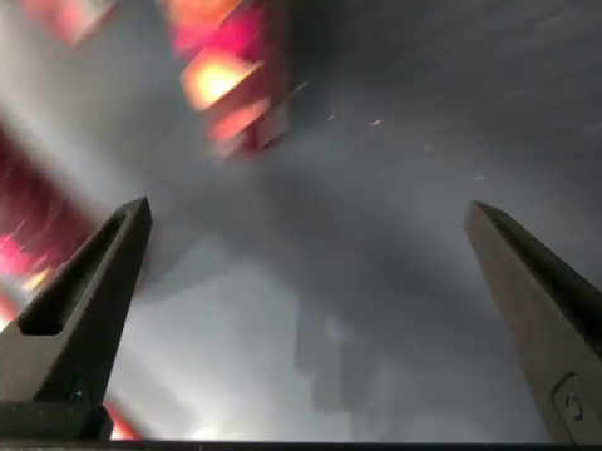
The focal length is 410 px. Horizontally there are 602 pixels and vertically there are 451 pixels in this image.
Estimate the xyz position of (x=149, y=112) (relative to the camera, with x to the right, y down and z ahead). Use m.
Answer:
(-0.162, -0.122, 0.431)

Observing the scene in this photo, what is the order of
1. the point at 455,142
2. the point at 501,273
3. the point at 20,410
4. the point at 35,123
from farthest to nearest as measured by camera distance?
the point at 35,123
the point at 455,142
the point at 501,273
the point at 20,410

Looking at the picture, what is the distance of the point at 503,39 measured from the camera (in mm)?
291

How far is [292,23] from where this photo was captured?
1.216 feet

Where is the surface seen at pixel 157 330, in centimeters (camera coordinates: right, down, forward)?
(-11.2, 8.1, 31.4)

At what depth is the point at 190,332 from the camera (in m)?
0.313

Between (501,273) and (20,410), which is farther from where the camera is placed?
(501,273)

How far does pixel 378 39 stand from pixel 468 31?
7.1cm

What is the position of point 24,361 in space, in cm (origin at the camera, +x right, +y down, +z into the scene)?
(-4.7, 2.3, 6.7)

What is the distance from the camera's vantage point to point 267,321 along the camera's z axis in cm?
31.7

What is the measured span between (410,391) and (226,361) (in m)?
0.134

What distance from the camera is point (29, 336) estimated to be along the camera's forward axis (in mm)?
72

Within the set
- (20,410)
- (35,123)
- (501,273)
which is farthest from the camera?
(35,123)

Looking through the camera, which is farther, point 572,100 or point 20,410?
point 572,100

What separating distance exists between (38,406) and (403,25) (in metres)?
0.341

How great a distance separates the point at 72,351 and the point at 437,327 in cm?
28.6

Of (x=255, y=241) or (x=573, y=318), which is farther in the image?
(x=255, y=241)

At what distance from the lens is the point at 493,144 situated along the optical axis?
33.9 centimetres

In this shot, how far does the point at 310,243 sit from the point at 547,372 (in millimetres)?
265

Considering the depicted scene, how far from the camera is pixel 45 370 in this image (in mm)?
66

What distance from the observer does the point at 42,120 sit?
0.423m

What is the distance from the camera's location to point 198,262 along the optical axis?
34.2 centimetres

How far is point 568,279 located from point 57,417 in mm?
101
